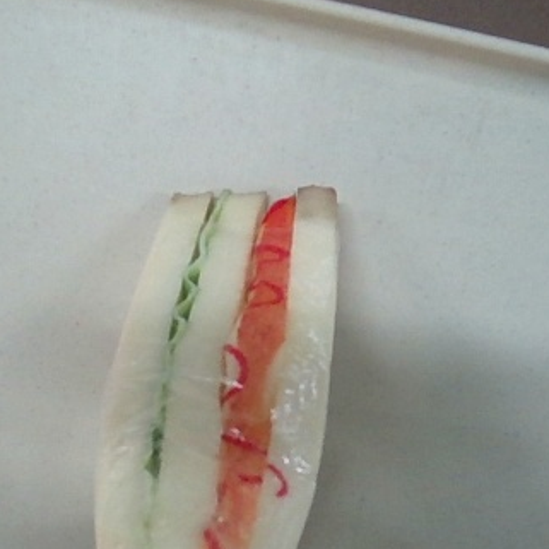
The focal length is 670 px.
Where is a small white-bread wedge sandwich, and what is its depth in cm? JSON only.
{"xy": [214, 419], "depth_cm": 12.7}
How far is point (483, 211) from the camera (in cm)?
19.2
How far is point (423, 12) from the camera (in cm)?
18.2
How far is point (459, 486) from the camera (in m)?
0.21
